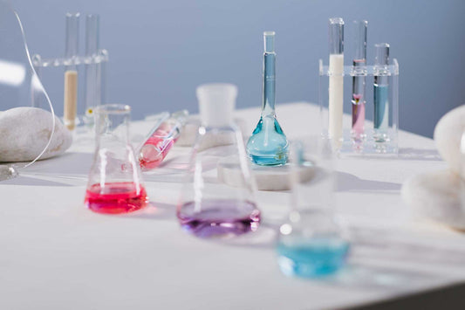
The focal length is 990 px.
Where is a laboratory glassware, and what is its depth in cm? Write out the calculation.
Pixel: (201, 176)
Edges: (217, 84), (219, 236)
Apparent span = √((219 - 217)² + (236 - 84)²) = 152 px
Actual span ≈ 13.5 cm
Depth = focal length × actual span / apparent span = 990 × 13.5 / 152 = 87.9 cm
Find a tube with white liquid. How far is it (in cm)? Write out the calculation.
Pixel: (335, 80)
Edges: (335, 147), (337, 17)
Apparent span = √((337 - 335)² + (147 - 17)²) = 130 px
Actual span ≈ 15.5 cm
Depth = focal length × actual span / apparent span = 990 × 15.5 / 130 = 118.0 cm
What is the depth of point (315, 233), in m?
0.797
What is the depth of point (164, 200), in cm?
100.2
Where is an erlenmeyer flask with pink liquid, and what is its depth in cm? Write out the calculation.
Pixel: (114, 165)
Edges: (112, 104), (116, 213)
Apparent span = √((116 - 112)² + (213 - 104)²) = 109 px
Actual span ≈ 10.5 cm
Depth = focal length × actual span / apparent span = 990 × 10.5 / 109 = 95.4 cm
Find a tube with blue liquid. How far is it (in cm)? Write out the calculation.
Pixel: (381, 93)
Edges: (380, 141), (381, 43)
Apparent span = √((381 - 380)² + (141 - 43)²) = 98 px
Actual span ≈ 11.9 cm
Depth = focal length × actual span / apparent span = 990 × 11.9 / 98 = 120.2 cm
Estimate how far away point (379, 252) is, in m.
0.848
